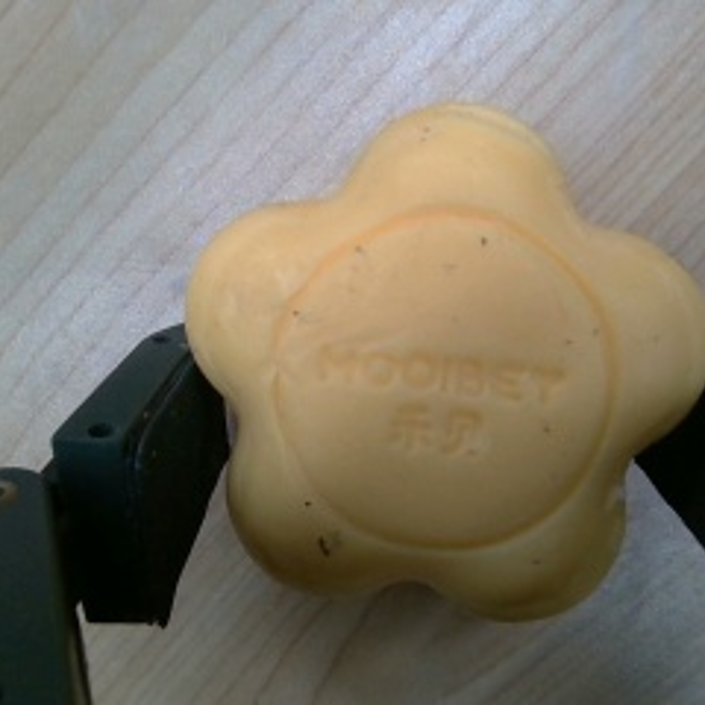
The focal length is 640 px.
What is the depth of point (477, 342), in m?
0.059
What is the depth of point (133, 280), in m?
0.106
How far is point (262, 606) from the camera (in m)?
0.111
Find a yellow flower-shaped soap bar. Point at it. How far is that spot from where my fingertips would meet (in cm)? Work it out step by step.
Where the fingertips would meet: pixel (421, 395), depth ≈ 11.4 cm
Yellow flower-shaped soap bar: pixel (450, 342), depth ≈ 5.9 cm
Forward = object depth − fingertip depth = 5.9 − 11.4 = -5.5 cm
Right of the fingertips ≈ -0.2 cm
Down from the fingertips ≈ -0.8 cm
Total distance = √(forward² + right² + down²) = √((-5.5)² + (-0.2)² + (-0.8)²) = 5.6 cm
